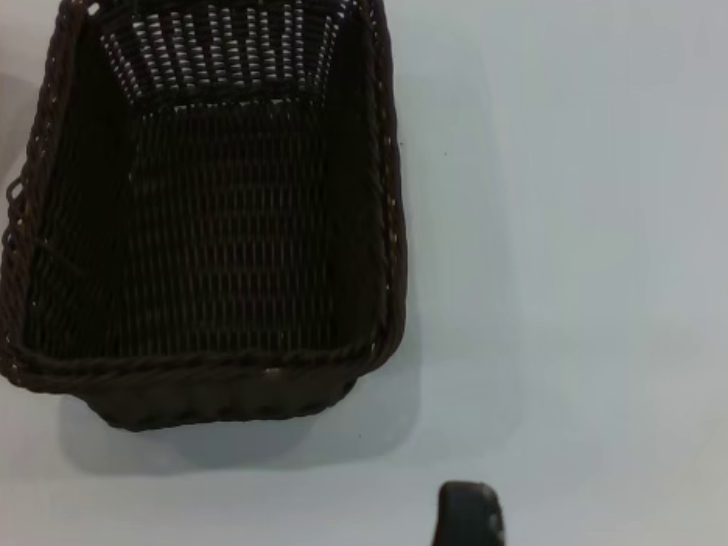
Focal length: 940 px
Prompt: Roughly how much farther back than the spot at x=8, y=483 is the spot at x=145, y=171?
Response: ~11.5 cm

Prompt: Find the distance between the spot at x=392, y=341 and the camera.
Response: ~46.6 cm

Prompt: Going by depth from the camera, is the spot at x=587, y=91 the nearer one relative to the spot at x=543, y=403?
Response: nope

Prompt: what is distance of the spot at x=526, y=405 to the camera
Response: ~54.4 cm

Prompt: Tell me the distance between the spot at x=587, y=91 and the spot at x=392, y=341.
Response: ~30.4 cm

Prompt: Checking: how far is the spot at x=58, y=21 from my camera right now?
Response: ~59.6 cm

